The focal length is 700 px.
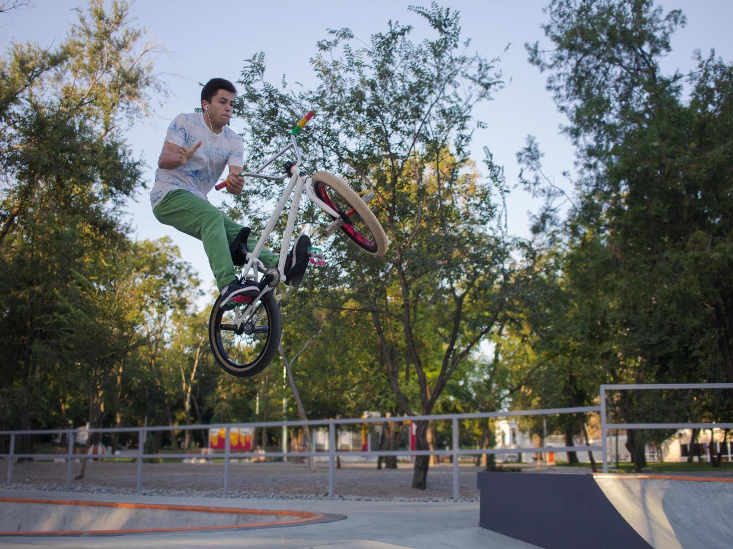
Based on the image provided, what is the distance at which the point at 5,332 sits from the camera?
22.2m

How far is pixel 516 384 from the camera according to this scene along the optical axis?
4029 cm

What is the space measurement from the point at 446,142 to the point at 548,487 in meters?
10.6

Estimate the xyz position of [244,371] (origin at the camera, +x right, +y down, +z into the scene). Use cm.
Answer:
(-96, 76, 543)

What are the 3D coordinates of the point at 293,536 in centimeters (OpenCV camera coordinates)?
(-63, 225, 597)

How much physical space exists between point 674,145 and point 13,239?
19888mm

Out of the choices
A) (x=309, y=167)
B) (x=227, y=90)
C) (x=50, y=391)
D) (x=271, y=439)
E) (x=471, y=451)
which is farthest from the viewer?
(x=271, y=439)

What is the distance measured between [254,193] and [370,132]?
2.94m

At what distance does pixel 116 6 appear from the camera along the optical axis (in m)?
22.7

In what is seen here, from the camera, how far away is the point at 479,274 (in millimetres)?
15590

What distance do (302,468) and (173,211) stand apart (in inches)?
1147

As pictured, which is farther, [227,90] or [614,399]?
[614,399]

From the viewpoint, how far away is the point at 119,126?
23.3 metres

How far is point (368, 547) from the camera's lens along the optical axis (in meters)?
5.23

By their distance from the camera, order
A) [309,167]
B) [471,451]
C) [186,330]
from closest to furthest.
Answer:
1. [471,451]
2. [309,167]
3. [186,330]

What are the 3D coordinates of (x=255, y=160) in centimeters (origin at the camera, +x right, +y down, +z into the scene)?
(-232, -239, 1456)

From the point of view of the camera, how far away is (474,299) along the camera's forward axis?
15.9 meters

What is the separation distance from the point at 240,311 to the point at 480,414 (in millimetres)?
7074

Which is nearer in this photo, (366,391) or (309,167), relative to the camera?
(309,167)

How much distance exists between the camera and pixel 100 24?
22820 millimetres

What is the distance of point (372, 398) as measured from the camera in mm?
31236

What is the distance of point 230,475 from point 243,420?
32564 mm

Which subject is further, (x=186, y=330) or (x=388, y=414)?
(x=186, y=330)
